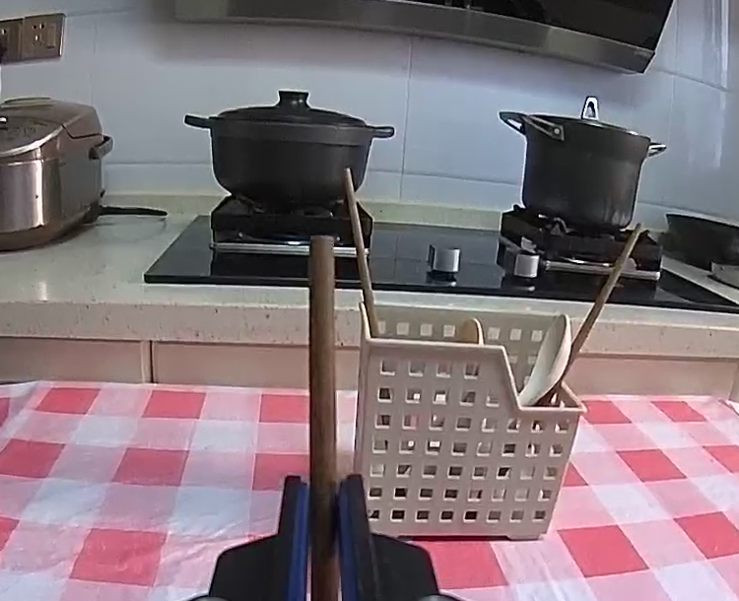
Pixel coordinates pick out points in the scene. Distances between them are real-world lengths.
measured distance point (x=621, y=345) to point (x=91, y=77): 1023 mm
point (x=119, y=461) distance from viewpoint: 460 mm
point (x=345, y=396) → point (x=688, y=374) length: 436 mm
greater camera distance (point (x=688, y=374), point (x=730, y=137)): point (x=730, y=137)
